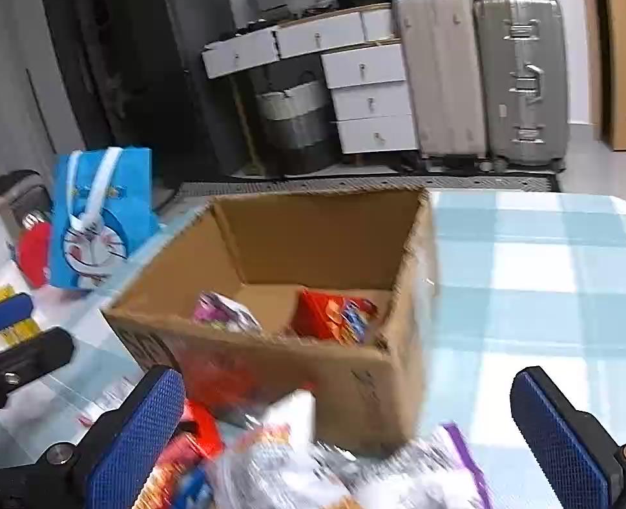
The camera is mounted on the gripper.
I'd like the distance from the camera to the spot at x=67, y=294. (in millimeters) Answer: 756 millimeters
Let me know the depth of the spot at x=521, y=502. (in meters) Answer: 0.179 meters
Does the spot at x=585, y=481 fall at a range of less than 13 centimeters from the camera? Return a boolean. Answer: true
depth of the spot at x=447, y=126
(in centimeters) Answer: 167.4 centimeters
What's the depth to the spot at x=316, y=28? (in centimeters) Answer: 164.7 centimeters
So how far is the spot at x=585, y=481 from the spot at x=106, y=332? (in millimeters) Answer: 499 millimeters
